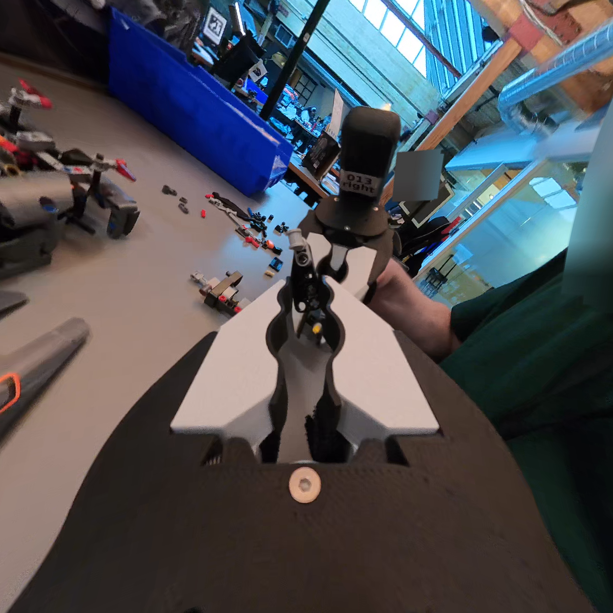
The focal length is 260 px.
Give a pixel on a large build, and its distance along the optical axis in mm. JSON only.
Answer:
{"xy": [49, 199], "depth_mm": 146}

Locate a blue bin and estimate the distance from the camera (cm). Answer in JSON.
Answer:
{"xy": [192, 109], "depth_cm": 40.9}

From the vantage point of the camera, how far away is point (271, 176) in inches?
18.31

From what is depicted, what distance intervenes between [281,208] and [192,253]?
1.138 ft

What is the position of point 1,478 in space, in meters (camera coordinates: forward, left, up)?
(0.098, 0.116, -0.065)

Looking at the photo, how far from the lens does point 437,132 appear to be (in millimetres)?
3393

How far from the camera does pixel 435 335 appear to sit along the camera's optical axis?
1.234 feet

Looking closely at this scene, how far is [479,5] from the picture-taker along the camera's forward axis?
2924 mm

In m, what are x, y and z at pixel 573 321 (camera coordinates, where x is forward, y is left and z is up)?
(0.244, -0.253, -0.014)

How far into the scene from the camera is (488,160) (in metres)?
4.559

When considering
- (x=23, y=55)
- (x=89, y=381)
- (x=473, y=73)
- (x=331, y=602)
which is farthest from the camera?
(x=473, y=73)

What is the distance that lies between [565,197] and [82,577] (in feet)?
17.099

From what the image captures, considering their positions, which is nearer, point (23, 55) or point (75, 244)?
point (75, 244)

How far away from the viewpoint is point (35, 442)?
0.109 metres

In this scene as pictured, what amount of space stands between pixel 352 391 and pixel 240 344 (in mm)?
40

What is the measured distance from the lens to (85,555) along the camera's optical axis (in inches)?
1.61

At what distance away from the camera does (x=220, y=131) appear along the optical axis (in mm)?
421

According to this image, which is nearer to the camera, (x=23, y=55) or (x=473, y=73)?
(x=23, y=55)

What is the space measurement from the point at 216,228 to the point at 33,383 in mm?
255
